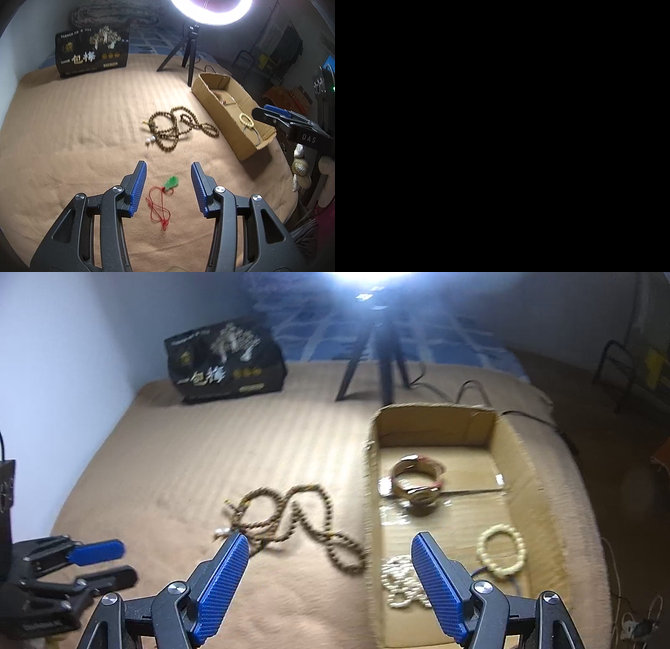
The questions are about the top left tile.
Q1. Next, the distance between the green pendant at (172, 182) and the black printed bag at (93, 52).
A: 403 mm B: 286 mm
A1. A

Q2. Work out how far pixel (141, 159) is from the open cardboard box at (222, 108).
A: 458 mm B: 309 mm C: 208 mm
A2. C

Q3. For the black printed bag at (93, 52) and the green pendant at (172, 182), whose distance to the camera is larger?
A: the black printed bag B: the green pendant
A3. A

